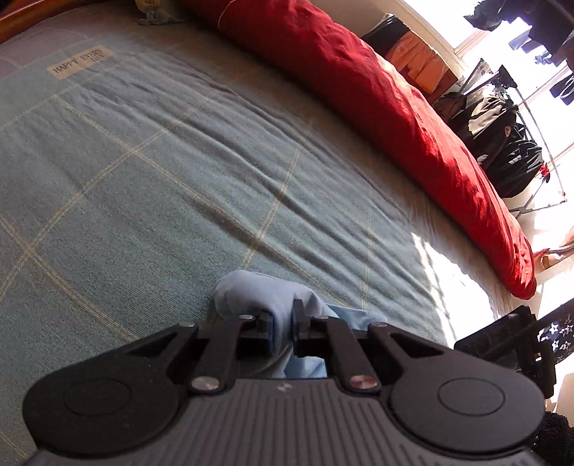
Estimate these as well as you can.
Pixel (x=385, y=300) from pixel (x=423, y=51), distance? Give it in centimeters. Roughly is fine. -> 161
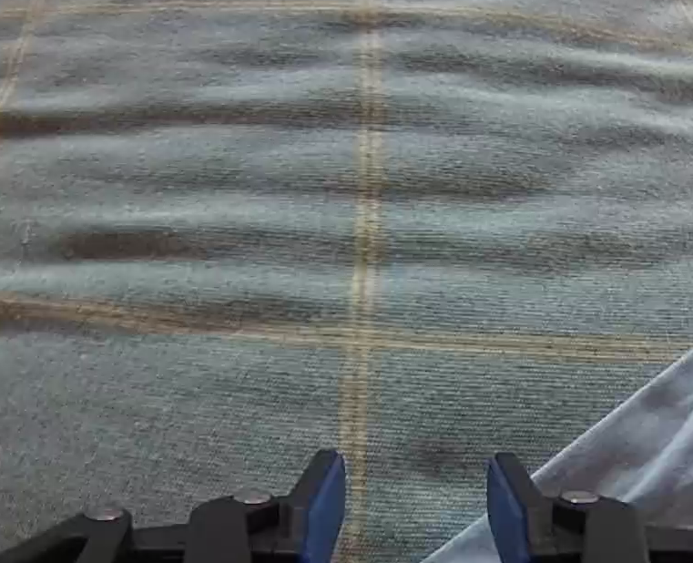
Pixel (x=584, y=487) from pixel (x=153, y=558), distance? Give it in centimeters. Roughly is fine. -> 14
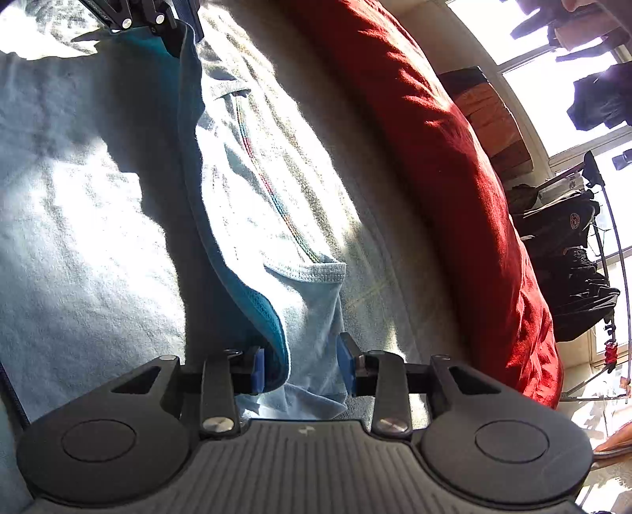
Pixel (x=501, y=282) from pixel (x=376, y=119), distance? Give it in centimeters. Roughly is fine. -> 32
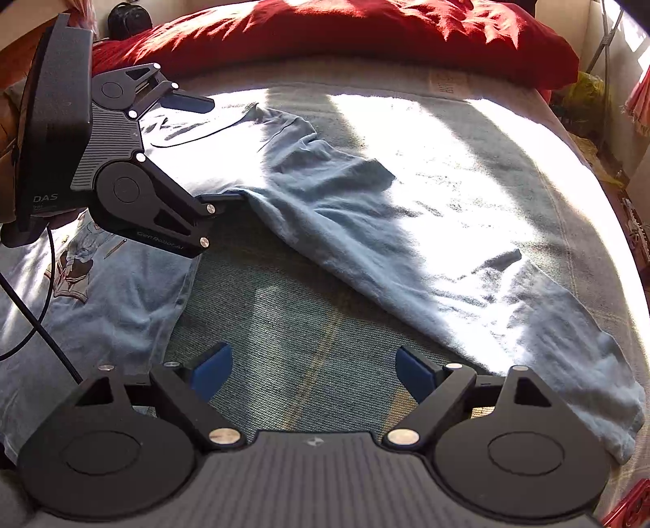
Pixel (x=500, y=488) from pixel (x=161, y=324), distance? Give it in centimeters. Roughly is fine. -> 22
